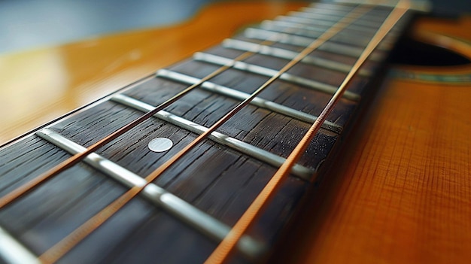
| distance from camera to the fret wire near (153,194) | 3.2 in |
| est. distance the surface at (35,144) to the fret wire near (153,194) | 1.4 in |
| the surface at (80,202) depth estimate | 3.1 in |
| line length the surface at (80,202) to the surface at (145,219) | 0.5 in |
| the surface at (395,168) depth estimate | 4.1 in |
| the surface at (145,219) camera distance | 3.0 in |
